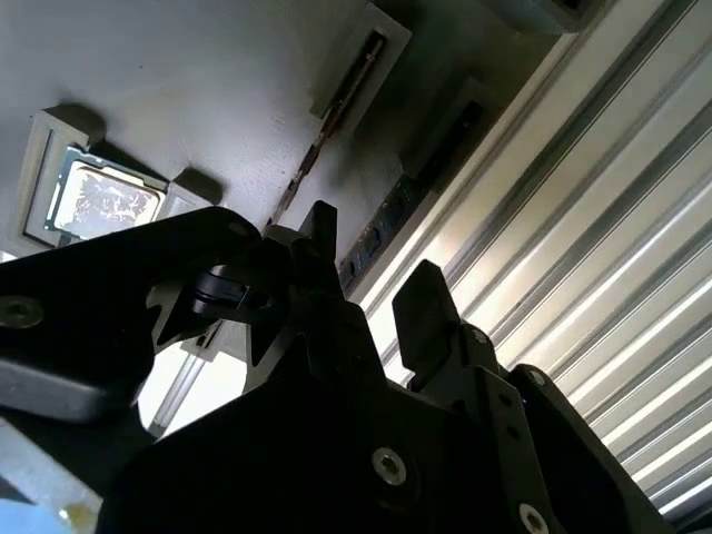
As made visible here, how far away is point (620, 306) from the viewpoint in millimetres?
201

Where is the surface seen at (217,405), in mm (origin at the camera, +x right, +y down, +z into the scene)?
(-74, 75, 236)

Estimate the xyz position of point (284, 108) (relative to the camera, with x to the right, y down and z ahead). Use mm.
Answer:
(-25, -56, 156)

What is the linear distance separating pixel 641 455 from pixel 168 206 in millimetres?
282

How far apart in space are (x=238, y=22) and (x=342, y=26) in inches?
1.34

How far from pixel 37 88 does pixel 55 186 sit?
0.034 metres

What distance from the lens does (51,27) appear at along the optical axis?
0.472 feet

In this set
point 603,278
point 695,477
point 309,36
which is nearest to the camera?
point 309,36

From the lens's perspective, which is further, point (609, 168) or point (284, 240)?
point (609, 168)

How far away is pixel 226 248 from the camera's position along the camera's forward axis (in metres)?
0.099

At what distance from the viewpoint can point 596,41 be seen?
0.149 m

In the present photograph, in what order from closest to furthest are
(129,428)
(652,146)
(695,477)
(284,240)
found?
(129,428) < (284,240) < (652,146) < (695,477)

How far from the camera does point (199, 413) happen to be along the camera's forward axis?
0.239m

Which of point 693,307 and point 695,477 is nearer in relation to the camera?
point 693,307

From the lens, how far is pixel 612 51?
0.151 m

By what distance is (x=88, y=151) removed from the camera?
0.511 ft

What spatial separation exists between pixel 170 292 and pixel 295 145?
3.54 inches

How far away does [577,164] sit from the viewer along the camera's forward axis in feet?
0.558

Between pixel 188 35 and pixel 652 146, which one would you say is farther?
pixel 652 146

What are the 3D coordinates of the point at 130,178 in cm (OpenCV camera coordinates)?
(-8.3, -3.3, 16.2)

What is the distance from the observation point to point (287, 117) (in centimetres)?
15.7

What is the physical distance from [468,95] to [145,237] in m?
0.099

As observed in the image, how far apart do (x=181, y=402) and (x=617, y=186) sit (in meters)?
0.233
